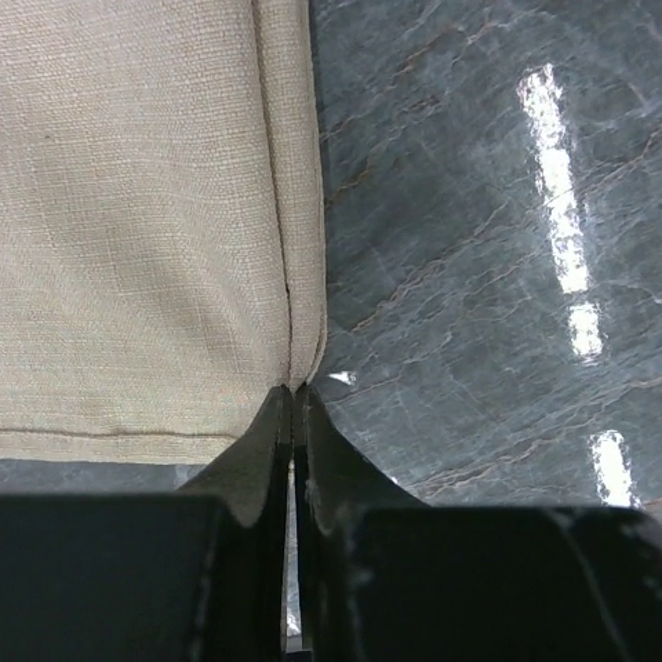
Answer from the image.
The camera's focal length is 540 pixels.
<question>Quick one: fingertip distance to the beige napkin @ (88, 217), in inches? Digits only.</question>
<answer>2.9</answer>
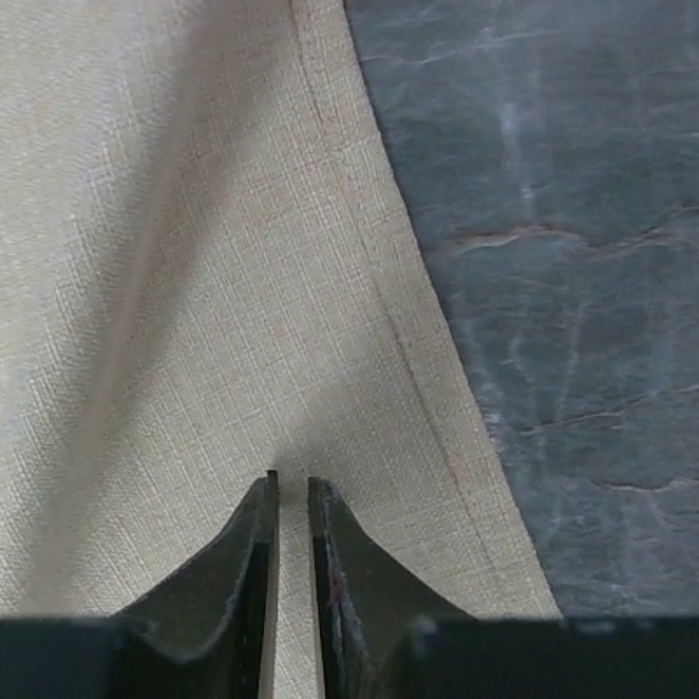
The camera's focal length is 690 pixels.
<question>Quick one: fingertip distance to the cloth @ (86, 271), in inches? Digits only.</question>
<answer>2.6</answer>
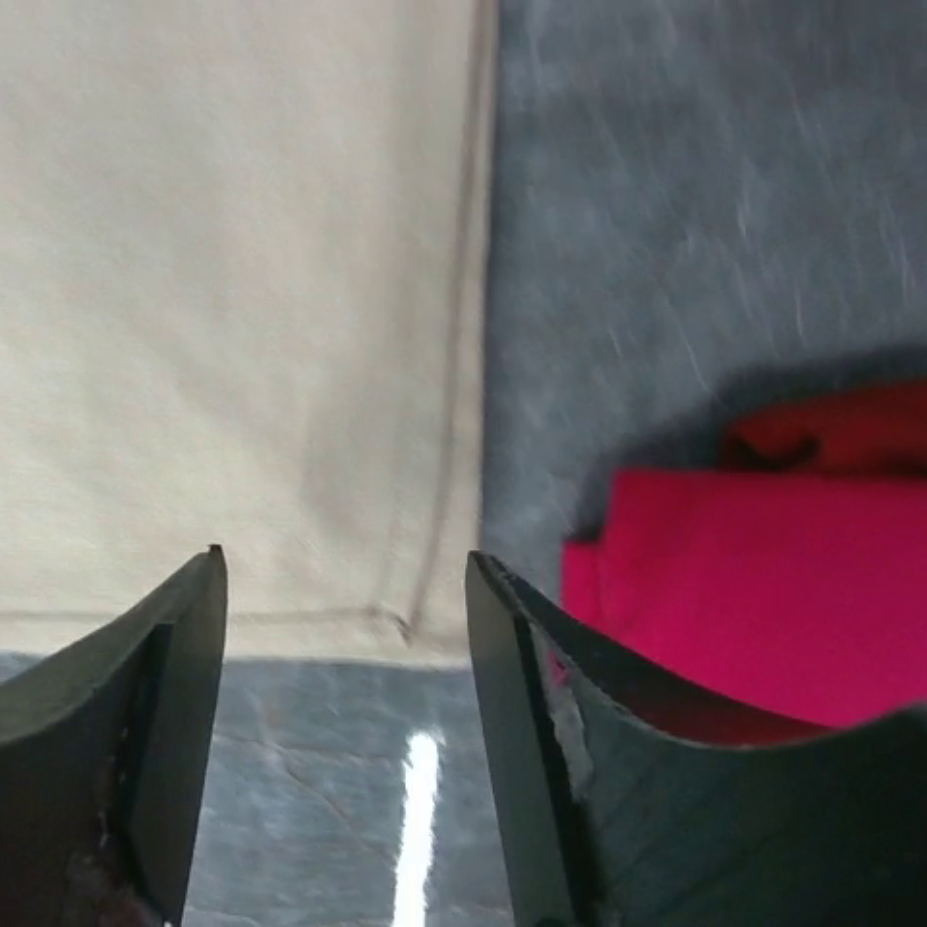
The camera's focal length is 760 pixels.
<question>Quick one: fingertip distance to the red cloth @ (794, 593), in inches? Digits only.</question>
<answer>3.9</answer>
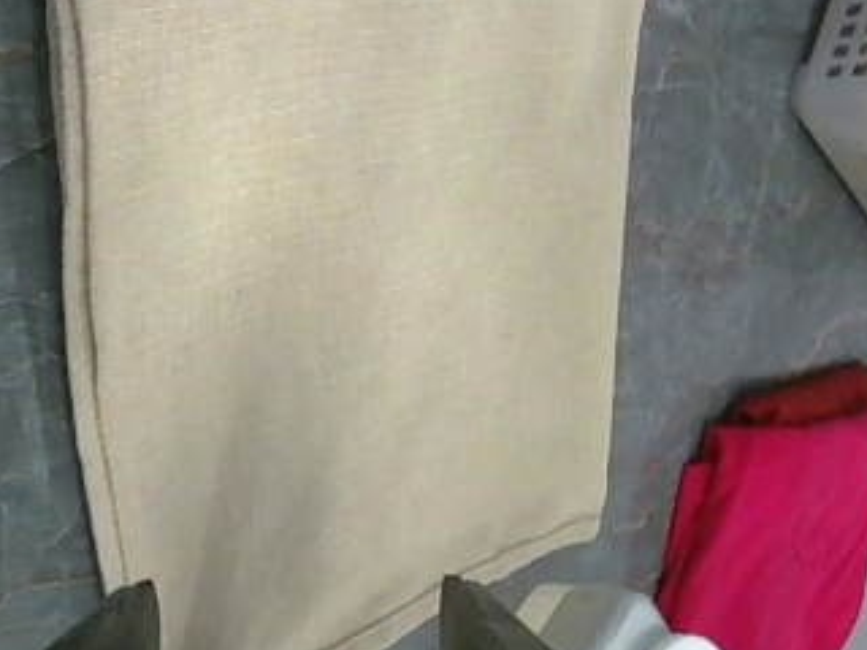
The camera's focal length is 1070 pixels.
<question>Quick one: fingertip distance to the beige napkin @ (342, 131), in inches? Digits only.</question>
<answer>7.5</answer>
